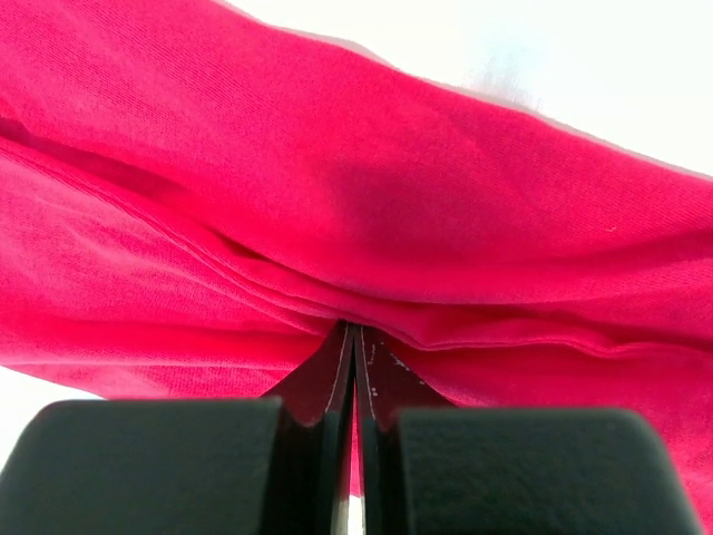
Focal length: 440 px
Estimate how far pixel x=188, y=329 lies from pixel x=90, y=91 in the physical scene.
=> 7.8cm.
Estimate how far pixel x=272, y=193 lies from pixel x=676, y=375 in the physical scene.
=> 12.8cm.
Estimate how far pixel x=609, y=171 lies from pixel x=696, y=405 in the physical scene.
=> 7.4cm.
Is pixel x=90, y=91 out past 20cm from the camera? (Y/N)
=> N.
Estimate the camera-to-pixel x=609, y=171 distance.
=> 11.0cm.
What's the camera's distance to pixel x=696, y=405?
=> 12.4cm.
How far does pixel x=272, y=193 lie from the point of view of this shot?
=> 12.6cm.
